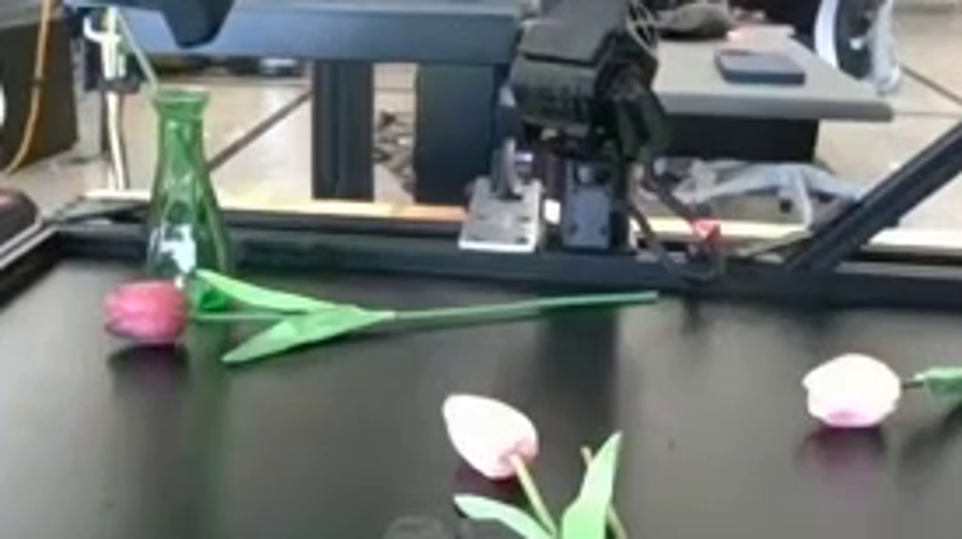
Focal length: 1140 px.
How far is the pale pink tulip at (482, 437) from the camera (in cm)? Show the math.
Actual size ≈ 3.8 cm
Edge pixels: (449, 437), (536, 437)
Size in the image = 536 − 449 = 87 px
Depth = focal length × actual size / size in the image = 1140 × 3.8 / 87 = 49.8 cm
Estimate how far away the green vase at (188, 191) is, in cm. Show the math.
Actual size ≈ 10.6 cm
Edge pixels: (188, 92), (188, 274)
Size in the image = 274 − 92 = 182 px
Depth = focal length × actual size / size in the image = 1140 × 10.6 / 182 = 66.4 cm
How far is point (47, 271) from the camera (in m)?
0.75
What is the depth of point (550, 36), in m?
0.71
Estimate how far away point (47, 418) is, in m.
0.55
